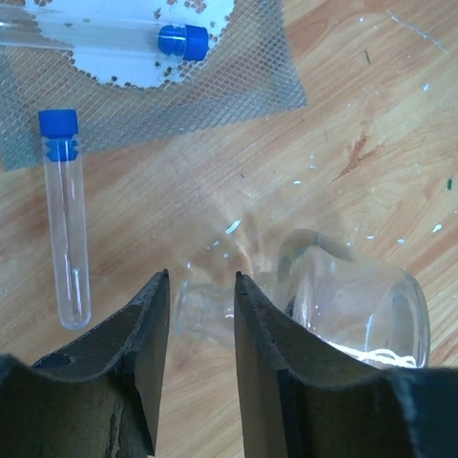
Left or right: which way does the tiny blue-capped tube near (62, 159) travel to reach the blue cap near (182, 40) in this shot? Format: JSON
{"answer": "right"}

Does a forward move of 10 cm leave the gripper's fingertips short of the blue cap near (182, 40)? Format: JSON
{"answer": false}

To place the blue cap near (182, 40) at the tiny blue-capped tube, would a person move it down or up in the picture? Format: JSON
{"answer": "down"}

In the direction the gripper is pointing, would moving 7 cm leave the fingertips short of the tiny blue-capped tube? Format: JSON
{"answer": false}

